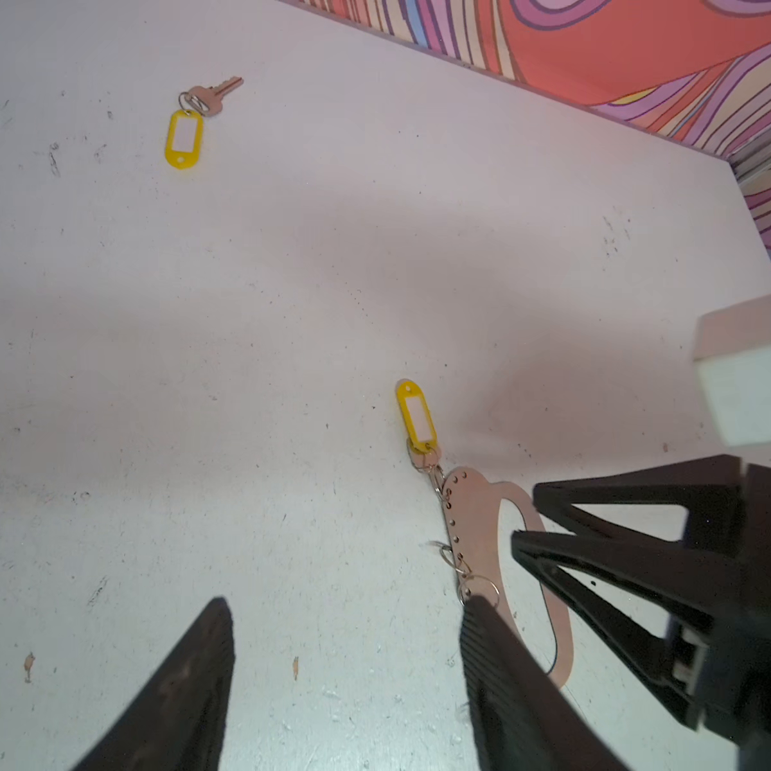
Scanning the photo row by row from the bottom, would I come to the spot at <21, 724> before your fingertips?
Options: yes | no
yes
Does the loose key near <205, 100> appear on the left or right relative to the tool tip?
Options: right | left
left
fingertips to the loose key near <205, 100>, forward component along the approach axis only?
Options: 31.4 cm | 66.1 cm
31.4 cm
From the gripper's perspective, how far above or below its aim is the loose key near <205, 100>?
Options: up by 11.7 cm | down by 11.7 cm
up by 11.7 cm
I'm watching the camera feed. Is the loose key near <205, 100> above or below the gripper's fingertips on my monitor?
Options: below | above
above
